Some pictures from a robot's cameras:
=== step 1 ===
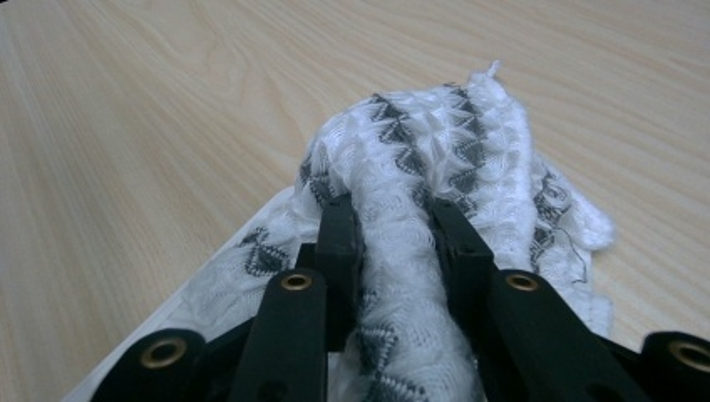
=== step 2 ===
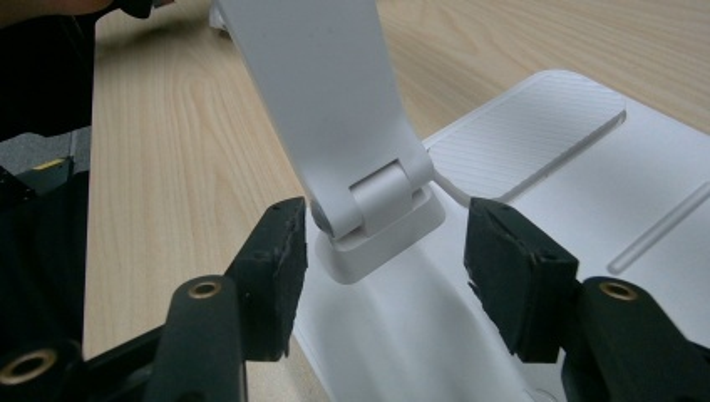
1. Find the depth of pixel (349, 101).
9.6 cm
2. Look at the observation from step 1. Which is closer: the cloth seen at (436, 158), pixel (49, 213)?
The cloth seen at (436, 158)
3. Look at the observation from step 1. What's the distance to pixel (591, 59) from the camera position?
20.2 cm
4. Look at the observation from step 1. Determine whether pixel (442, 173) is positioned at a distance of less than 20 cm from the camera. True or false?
True
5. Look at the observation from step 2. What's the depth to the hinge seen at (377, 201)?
10.6 cm
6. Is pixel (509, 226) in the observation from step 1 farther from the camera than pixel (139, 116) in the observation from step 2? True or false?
False
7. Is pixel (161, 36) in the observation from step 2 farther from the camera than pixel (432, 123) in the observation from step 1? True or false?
True
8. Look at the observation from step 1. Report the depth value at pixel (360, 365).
6.9 cm
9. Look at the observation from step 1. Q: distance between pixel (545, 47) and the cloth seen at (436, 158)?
16.2 cm
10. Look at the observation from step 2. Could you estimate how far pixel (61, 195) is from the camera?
27.7 cm
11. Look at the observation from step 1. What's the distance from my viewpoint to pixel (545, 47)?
21.1 cm
